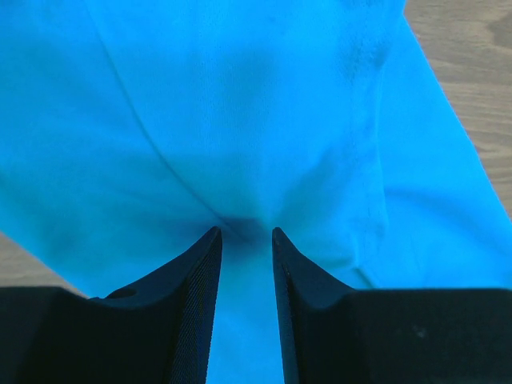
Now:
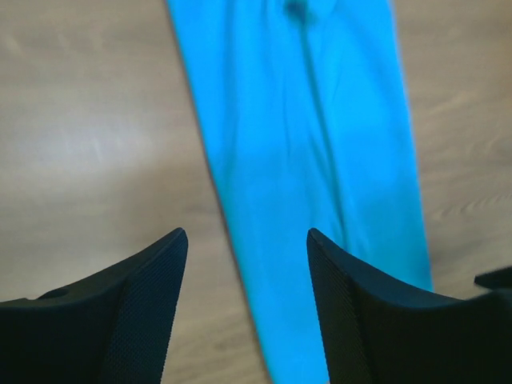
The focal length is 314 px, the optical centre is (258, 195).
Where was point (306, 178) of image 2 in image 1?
hidden
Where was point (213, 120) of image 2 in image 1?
hidden
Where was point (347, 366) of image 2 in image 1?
on the gripper
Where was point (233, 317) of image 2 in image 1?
out of view
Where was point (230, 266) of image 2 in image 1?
out of view
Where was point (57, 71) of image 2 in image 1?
out of view
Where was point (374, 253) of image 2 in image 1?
out of view
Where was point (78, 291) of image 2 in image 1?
on the gripper
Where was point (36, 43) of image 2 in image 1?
out of view
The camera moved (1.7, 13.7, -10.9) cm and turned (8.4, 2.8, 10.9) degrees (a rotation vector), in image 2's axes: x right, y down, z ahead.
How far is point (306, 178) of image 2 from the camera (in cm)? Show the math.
Same point in image 1: hidden, so can't triangulate
Estimated depth ≈ 31.1 cm
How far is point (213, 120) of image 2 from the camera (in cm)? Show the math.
Same point in image 1: hidden, so can't triangulate
Estimated depth ≈ 27.7 cm
